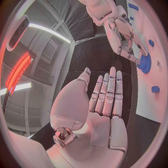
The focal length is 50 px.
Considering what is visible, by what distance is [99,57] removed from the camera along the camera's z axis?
2.622 ft

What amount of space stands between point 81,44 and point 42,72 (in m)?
1.67

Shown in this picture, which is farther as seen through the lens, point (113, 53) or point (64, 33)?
point (64, 33)

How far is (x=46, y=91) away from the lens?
1491mm

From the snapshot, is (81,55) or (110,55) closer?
(110,55)

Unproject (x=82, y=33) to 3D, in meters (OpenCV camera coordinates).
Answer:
(-0.073, -1.079, 1.002)

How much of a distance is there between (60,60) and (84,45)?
1.14 metres

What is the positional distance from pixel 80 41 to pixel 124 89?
152.4 cm

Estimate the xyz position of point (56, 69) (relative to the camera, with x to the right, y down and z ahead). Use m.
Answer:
(-1.134, -0.483, 1.710)

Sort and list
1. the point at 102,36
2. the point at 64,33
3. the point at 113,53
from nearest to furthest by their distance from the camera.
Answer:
the point at 113,53 → the point at 102,36 → the point at 64,33

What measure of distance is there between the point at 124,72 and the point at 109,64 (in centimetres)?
24.2

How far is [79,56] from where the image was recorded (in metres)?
1.10

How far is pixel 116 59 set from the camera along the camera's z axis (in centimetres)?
62.1

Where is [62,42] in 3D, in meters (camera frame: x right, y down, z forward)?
(-1.072, -1.570, 1.787)

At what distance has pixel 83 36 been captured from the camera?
1.09 m

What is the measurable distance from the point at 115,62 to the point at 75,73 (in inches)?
31.35

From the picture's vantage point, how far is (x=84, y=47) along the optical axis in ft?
3.57

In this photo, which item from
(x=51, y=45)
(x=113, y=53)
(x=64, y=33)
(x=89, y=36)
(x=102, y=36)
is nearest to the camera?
(x=113, y=53)

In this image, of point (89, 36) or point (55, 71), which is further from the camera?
point (55, 71)

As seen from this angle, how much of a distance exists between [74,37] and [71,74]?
0.91 m

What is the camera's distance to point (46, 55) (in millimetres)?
1408

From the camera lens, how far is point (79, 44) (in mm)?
1236

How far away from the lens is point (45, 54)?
4.536 ft
